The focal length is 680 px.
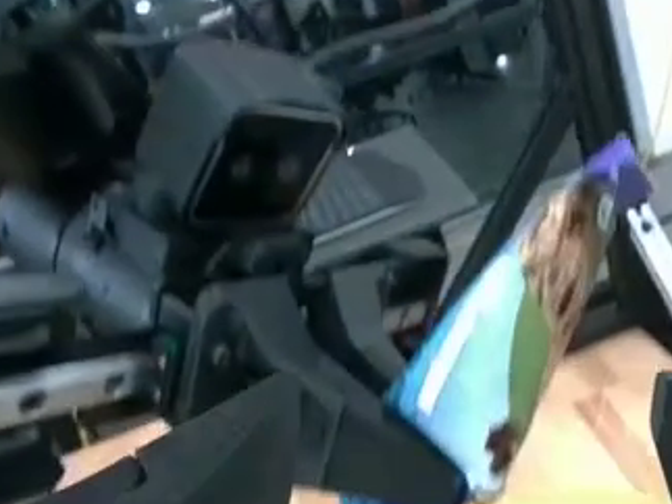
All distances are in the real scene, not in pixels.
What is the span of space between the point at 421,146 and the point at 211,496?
1.147 meters

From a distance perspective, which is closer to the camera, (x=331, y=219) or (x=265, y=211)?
(x=265, y=211)

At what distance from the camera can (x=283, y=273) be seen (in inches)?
8.55

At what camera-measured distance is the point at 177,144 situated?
19.9 cm

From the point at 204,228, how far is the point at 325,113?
5.0 cm

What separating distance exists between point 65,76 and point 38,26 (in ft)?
0.052

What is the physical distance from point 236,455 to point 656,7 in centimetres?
53.4

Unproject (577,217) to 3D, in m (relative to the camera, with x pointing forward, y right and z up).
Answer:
(0.154, 0.057, 0.008)

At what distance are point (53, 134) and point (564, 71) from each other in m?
0.376

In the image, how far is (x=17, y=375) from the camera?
171mm

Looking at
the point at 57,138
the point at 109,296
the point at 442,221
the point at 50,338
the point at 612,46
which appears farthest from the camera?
the point at 442,221

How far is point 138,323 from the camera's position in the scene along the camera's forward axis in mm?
194

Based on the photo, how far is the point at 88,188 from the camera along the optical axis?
240 mm

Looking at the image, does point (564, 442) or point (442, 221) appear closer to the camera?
point (564, 442)

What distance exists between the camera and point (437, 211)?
96.9 cm

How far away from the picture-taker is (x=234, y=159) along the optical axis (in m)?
0.197

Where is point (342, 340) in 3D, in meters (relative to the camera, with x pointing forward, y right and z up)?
(0.199, 0.002, -0.026)

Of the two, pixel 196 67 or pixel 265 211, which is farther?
pixel 265 211

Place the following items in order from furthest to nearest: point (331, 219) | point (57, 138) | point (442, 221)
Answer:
point (331, 219)
point (442, 221)
point (57, 138)

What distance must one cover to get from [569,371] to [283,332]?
45.8cm

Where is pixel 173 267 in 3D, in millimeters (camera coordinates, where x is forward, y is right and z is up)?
(200, -46, -5)

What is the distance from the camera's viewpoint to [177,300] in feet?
0.633

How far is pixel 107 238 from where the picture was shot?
0.218 meters
